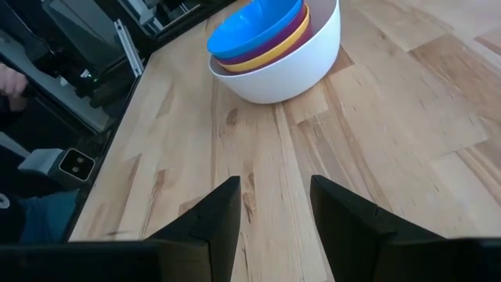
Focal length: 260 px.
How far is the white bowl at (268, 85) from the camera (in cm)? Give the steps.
Real size ≈ 12.4 cm
Edge pixels: (231, 89), (340, 25)
Size in the image = √((340 − 231)² + (89 − 25)²) = 126 px
Depth = focal length × real size ÷ size in the image = 260 × 12.4 ÷ 126 = 25.6 cm
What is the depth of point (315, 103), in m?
0.265
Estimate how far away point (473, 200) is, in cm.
15.1
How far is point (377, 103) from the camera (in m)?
0.227
